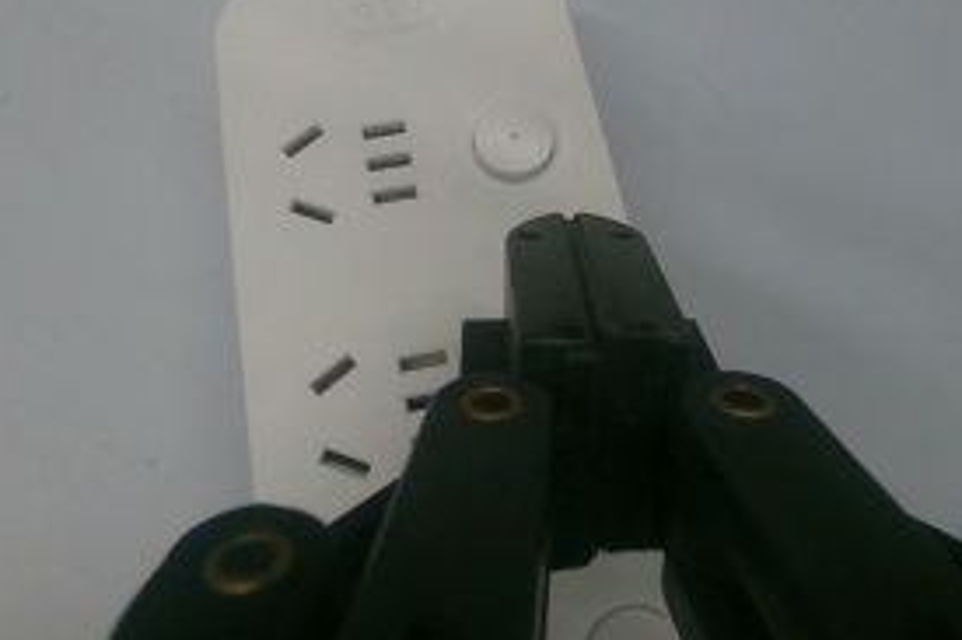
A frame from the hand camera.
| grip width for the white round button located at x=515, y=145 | 0.013 metres |
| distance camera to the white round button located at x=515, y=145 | 0.134 metres |
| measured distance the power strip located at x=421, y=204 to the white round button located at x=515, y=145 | 0.020 metres |
